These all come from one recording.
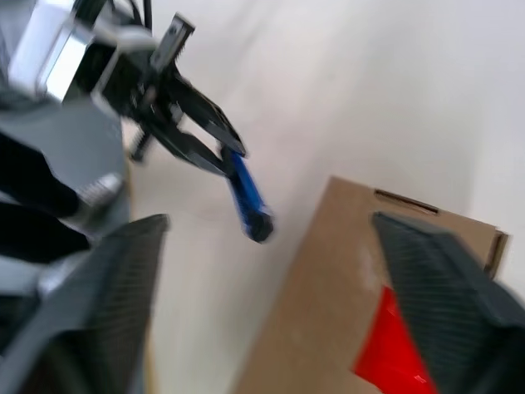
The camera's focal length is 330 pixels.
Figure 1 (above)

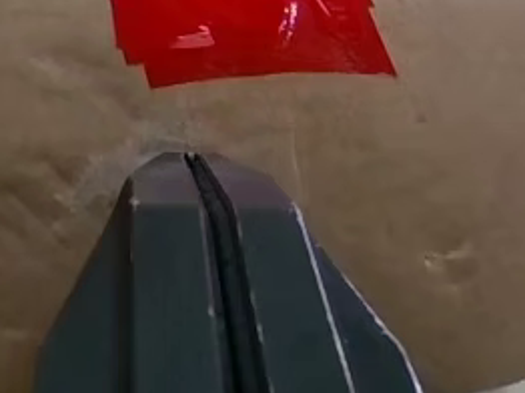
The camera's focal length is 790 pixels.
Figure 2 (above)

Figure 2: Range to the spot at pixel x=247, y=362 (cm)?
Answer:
Estimated at 6.4 cm.
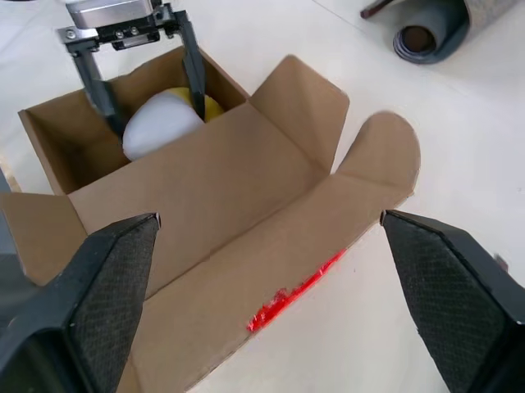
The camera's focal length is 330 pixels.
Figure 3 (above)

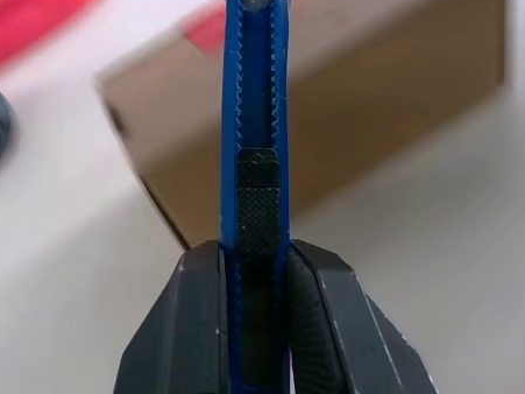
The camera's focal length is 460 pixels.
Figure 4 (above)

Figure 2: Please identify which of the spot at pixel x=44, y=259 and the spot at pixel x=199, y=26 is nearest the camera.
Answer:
The spot at pixel x=44, y=259, it seems.
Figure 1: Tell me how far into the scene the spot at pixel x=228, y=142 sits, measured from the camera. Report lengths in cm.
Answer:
It's 20.6 cm away.
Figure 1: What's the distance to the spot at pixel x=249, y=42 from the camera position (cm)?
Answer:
It's roughly 35.7 cm from the lens.
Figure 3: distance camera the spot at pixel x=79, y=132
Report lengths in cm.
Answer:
Roughly 27.0 cm from the viewpoint.
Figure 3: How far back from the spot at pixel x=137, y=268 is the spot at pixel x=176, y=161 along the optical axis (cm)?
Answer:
15.4 cm.
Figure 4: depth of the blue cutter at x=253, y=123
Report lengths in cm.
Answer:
Roughly 9.6 cm from the viewpoint.
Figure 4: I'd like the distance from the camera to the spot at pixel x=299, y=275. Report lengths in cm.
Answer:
Estimated at 8.0 cm.
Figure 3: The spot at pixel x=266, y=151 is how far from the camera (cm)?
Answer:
Roughly 26.0 cm from the viewpoint.
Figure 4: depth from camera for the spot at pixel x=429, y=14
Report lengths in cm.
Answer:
It's about 18.0 cm away.
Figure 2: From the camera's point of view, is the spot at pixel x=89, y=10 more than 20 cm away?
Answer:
no
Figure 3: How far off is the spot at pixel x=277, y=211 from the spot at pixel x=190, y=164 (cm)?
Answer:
It's about 7.3 cm.
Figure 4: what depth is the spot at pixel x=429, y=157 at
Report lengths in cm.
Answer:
Roughly 20.9 cm.
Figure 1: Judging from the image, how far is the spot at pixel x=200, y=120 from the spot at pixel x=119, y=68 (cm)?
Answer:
5.5 cm
